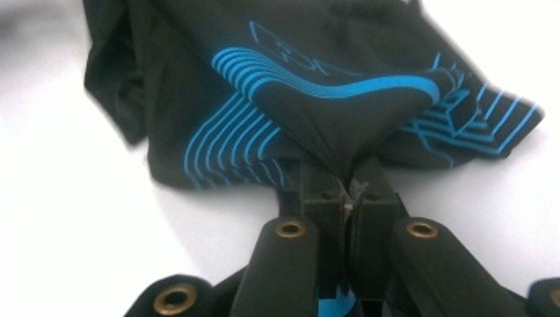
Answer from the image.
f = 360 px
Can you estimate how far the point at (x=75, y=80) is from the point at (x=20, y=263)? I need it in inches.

Approx. 6.4 inches

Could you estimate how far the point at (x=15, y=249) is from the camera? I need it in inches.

Approx. 8.8 inches

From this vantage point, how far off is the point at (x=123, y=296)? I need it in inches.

Approx. 7.7 inches

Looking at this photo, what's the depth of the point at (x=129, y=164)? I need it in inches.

Approx. 9.8 inches

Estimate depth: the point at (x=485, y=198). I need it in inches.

Approx. 7.4 inches

